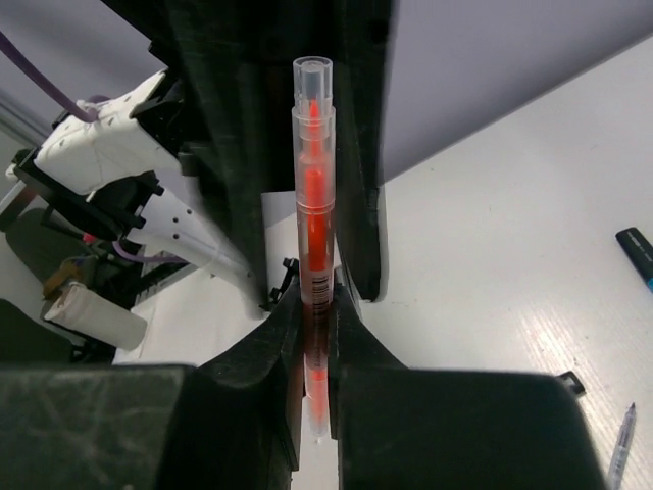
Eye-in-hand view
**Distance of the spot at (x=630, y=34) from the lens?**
684 mm

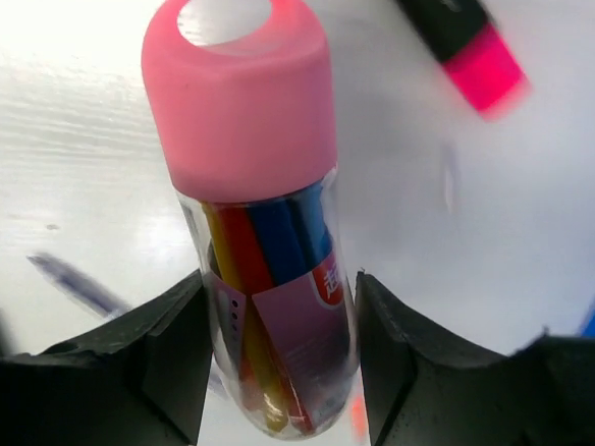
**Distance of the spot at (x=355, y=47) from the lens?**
180 mm

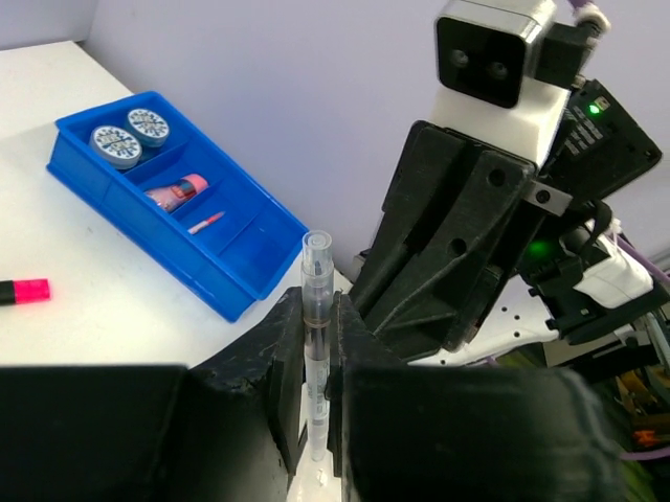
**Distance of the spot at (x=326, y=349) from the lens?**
148 mm

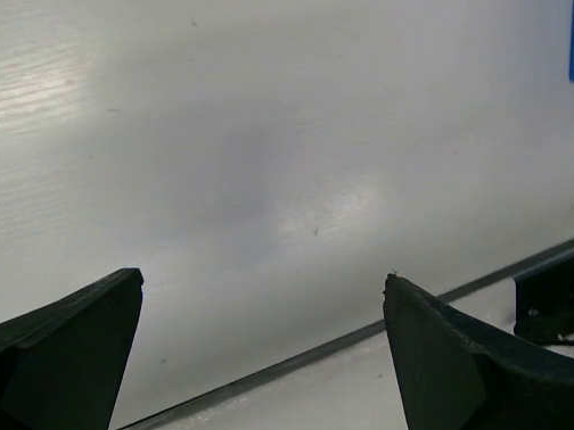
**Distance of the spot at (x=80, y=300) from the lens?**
109 mm

